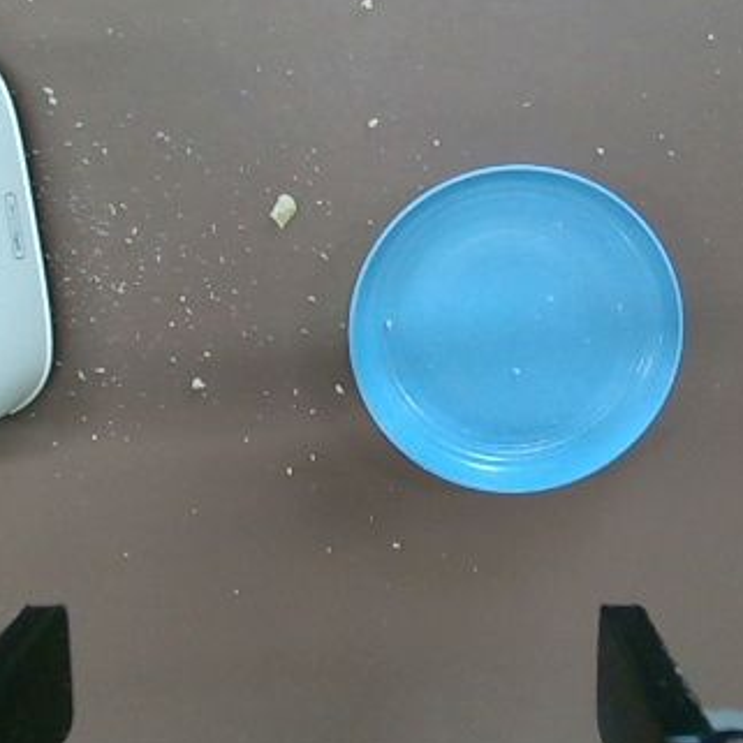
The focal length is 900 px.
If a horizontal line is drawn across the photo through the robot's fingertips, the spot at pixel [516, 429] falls above it.
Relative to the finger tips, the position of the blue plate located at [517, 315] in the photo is higher.
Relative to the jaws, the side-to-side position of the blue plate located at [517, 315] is 8 centimeters right.
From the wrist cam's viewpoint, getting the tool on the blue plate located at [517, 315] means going up.
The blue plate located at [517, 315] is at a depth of 55 centimeters.
